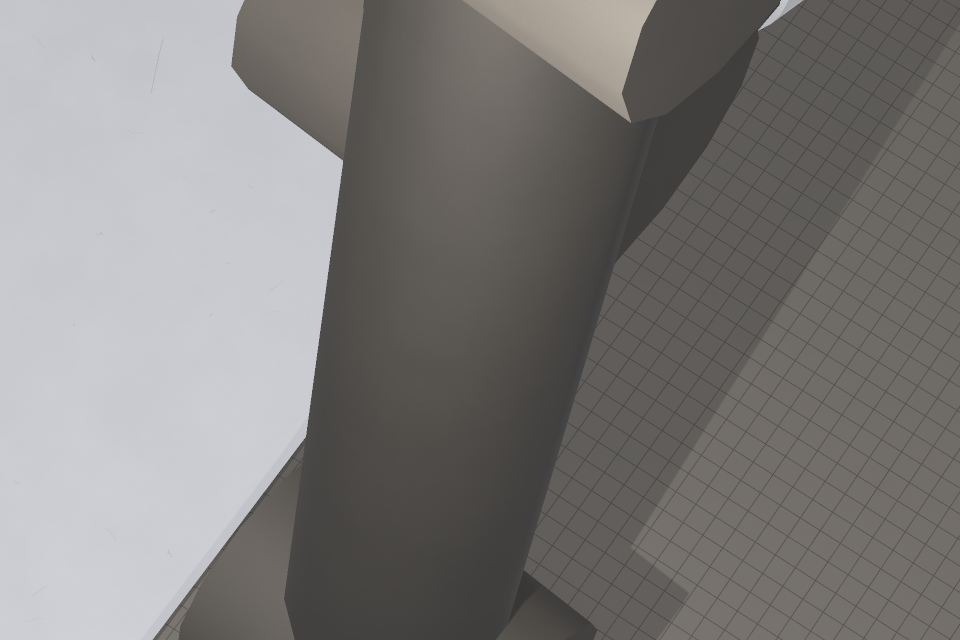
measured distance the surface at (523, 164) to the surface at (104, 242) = 152.7 cm.
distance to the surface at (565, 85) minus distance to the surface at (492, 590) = -22.8 cm.
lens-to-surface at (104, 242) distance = 212.5 cm.
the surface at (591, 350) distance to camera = 113.1 cm.
